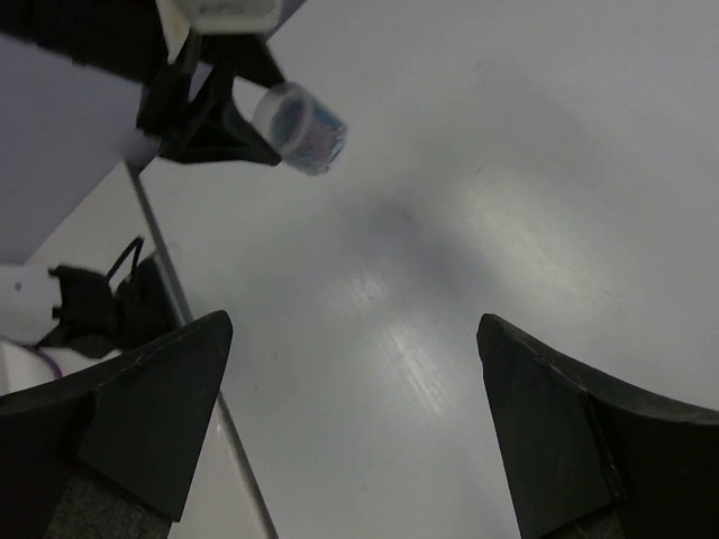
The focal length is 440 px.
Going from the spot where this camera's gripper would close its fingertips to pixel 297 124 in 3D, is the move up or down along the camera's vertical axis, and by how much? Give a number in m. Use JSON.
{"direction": "up", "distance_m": 0.127}

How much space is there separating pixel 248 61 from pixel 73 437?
29.9 cm

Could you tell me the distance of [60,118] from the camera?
0.602 metres

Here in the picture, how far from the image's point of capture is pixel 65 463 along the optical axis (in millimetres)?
70

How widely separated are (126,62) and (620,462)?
285 millimetres

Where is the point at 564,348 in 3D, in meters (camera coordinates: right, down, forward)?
(0.161, 0.067, 0.361)

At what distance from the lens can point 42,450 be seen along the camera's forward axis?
6.5 cm

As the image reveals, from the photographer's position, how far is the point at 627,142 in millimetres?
373

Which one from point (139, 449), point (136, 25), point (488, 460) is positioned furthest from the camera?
point (488, 460)

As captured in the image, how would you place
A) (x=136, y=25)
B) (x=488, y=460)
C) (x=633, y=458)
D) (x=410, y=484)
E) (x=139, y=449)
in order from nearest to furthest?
1. (x=633, y=458)
2. (x=139, y=449)
3. (x=136, y=25)
4. (x=488, y=460)
5. (x=410, y=484)

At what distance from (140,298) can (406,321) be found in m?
0.377

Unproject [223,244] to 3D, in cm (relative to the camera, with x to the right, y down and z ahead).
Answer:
(-18.5, -2.9, 56.2)

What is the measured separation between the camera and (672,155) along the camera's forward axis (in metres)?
0.356

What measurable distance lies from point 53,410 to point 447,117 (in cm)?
44.6

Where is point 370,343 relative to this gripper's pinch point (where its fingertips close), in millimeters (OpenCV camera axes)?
(7, 57, 291)

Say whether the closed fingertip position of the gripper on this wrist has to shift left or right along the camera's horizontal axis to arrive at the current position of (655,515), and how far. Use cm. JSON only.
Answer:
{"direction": "right", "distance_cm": 4.5}

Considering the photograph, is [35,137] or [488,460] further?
[35,137]

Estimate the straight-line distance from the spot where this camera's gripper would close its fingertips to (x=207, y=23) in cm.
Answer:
15.6

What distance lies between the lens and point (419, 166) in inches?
18.03

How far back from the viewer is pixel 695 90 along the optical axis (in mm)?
358

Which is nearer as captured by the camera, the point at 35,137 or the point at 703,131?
the point at 703,131

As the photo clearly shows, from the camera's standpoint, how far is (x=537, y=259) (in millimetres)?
385

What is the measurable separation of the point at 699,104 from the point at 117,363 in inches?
17.39

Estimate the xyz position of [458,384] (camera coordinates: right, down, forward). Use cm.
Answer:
(8.0, 10.4, 39.3)

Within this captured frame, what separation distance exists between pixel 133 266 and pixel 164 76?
43.0 centimetres

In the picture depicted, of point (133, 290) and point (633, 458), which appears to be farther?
point (133, 290)

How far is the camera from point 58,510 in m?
0.070
